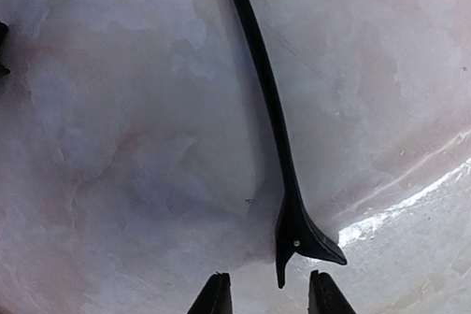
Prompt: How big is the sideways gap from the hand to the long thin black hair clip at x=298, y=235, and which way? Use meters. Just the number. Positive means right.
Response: +0.011

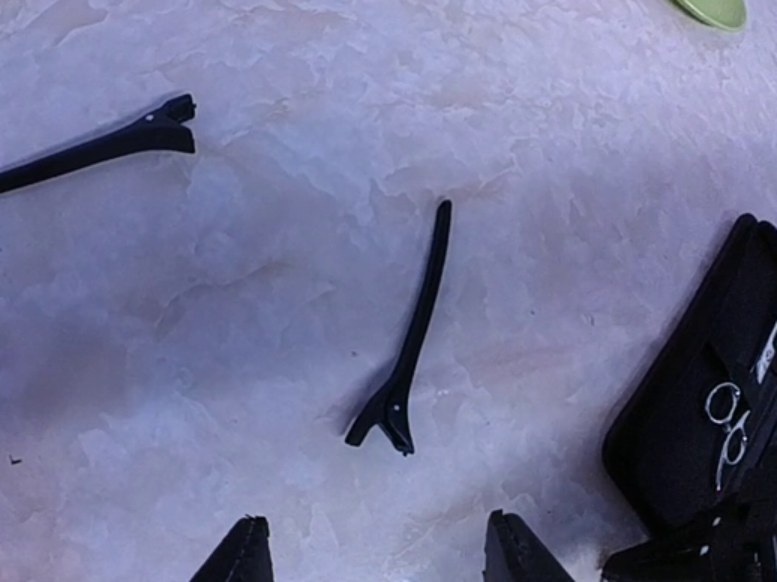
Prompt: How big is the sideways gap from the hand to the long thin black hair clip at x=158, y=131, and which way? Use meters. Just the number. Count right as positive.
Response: -0.088

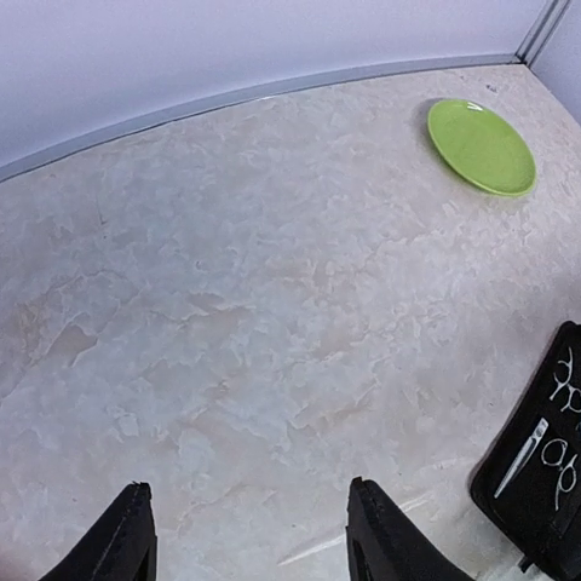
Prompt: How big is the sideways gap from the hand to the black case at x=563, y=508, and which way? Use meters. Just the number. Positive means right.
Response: +0.280

